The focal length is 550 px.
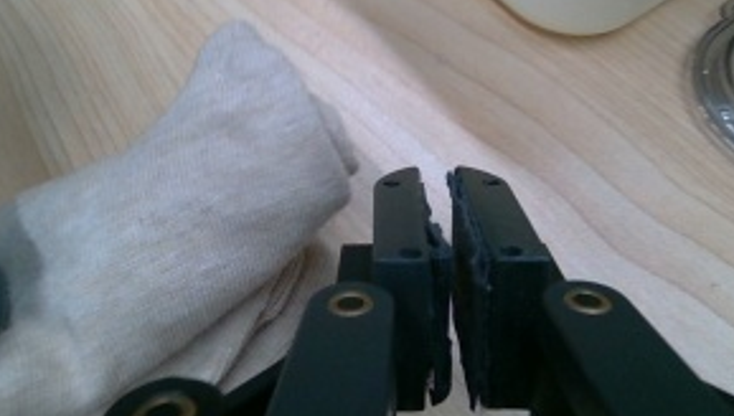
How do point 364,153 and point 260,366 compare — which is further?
point 364,153

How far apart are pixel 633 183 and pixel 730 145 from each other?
3.2 centimetres

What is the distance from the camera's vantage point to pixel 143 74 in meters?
0.156

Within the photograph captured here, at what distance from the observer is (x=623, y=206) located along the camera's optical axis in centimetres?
13.7

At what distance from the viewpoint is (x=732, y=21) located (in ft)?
0.526

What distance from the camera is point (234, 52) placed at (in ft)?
0.303

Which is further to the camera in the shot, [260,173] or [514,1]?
[514,1]

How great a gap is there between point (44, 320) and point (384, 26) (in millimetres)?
117

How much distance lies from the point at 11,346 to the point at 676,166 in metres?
0.152

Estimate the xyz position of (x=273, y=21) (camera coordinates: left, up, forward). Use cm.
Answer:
(2.8, 5.7, 16.5)

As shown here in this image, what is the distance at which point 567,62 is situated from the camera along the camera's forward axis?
15.8 centimetres

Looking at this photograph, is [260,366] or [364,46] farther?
[364,46]

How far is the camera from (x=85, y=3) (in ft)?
0.553

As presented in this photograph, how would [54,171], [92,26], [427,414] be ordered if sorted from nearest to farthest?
[427,414] → [54,171] → [92,26]

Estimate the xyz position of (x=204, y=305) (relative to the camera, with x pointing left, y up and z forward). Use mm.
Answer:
(26, -16, 91)

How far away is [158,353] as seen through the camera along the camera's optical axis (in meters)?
0.092

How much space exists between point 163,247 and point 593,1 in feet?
0.406

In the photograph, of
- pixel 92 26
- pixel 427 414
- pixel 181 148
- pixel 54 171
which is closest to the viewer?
pixel 181 148

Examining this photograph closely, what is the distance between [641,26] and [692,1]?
22 millimetres

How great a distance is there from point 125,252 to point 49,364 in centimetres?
2.1

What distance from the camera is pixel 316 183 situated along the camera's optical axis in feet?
0.302

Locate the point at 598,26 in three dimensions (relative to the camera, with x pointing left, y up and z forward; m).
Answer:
(-0.067, 0.052, 0.153)

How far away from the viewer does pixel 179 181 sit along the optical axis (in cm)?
9.8
